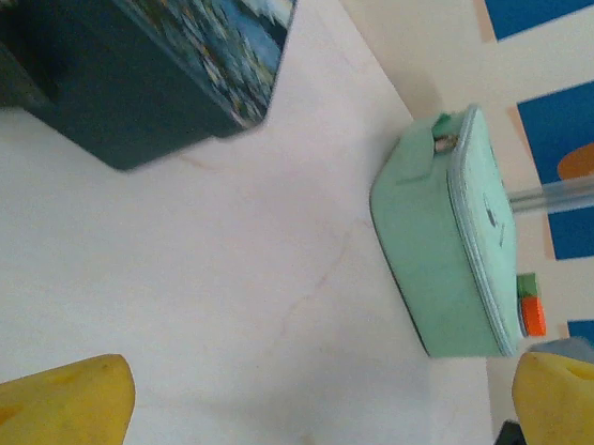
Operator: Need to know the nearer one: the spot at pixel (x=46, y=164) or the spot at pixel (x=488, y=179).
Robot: The spot at pixel (x=46, y=164).
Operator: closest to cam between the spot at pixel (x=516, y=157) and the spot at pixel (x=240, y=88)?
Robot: The spot at pixel (x=240, y=88).
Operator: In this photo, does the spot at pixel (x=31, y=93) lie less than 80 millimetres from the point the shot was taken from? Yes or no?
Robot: No.
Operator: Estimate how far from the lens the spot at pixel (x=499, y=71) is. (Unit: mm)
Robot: 547 millimetres.
